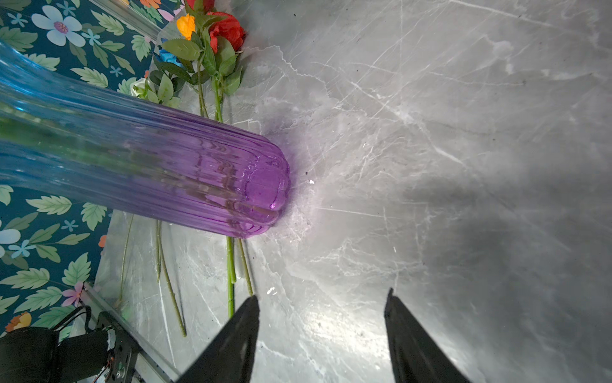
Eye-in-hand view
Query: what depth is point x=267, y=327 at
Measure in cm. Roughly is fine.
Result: Roughly 21 cm
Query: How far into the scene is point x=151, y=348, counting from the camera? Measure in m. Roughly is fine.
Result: Roughly 0.33 m
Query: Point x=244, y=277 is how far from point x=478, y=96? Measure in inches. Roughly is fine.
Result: Roughly 11 in
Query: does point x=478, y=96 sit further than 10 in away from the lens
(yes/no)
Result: No
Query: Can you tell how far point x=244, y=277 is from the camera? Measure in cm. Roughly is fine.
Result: Roughly 25 cm
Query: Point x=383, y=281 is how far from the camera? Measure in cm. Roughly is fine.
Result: Roughly 16 cm
